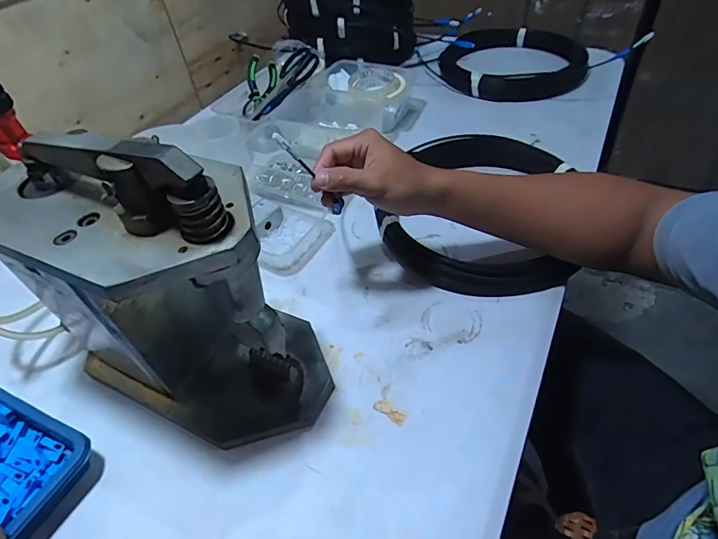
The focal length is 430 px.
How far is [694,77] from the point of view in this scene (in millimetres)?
1054

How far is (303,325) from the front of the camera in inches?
19.07

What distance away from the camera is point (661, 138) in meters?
1.27

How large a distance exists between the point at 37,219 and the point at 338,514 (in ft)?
1.07

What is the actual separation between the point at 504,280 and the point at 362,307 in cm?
16.5

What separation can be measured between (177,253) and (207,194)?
0.04 m

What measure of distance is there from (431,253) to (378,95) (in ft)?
1.14

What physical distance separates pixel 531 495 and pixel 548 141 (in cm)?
72.0

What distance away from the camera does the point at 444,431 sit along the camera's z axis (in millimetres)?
397

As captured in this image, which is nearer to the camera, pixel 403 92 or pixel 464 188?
pixel 464 188

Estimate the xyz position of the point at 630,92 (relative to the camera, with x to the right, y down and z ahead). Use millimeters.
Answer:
(726, -473, 1147)

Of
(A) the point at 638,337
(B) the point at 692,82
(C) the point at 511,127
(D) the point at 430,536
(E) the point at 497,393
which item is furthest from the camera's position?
(A) the point at 638,337

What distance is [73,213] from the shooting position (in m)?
0.31

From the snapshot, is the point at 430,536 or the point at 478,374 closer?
the point at 430,536

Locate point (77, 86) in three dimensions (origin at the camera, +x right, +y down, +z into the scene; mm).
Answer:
(-508, -330, 776)

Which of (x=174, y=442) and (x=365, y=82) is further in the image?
(x=365, y=82)

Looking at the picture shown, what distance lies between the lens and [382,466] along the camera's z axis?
382 mm

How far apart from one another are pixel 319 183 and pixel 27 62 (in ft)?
2.05

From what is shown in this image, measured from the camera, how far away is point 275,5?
42.12 inches

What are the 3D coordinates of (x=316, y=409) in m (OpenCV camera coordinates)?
(-0.041, 0.135, 0.417)

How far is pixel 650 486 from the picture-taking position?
47.7 cm

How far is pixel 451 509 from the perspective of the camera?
0.35 m

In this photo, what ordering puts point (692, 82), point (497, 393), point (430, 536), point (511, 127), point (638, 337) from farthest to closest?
point (638, 337) > point (692, 82) > point (511, 127) > point (497, 393) > point (430, 536)
